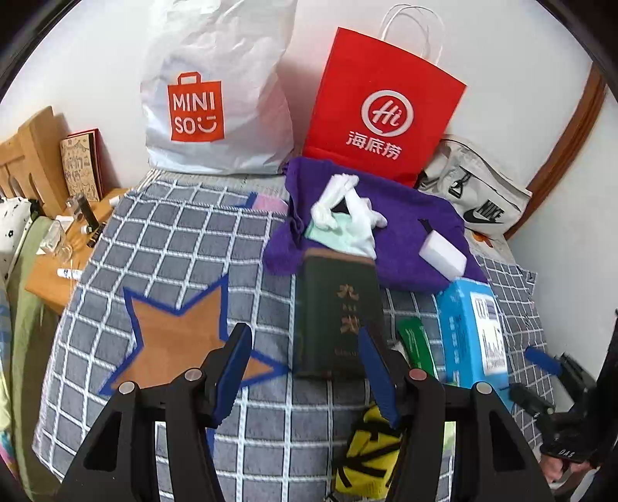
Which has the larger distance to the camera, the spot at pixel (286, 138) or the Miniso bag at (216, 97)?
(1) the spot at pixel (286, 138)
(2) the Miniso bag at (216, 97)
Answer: (1)
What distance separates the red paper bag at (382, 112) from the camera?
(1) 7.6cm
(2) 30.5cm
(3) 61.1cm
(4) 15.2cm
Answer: (2)
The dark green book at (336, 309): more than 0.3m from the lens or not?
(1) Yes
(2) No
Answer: (2)
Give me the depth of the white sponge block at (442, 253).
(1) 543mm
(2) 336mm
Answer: (2)
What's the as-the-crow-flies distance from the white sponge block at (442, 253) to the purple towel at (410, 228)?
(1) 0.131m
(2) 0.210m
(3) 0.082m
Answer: (3)
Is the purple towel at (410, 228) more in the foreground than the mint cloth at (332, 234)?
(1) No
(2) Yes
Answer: (1)
